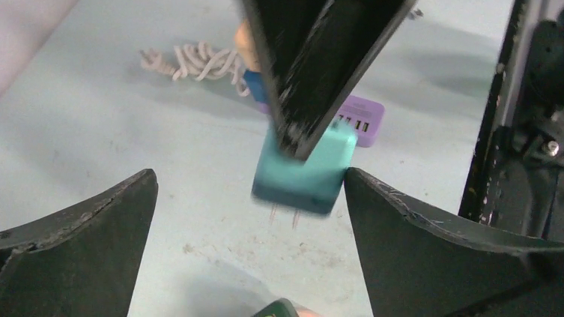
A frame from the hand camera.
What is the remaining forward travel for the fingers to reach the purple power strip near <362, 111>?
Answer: 19.1 centimeters.
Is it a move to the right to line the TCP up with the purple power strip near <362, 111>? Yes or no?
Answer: Yes.
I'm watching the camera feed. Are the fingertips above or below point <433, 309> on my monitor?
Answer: Above.
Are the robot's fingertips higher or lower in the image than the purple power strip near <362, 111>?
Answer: Lower.
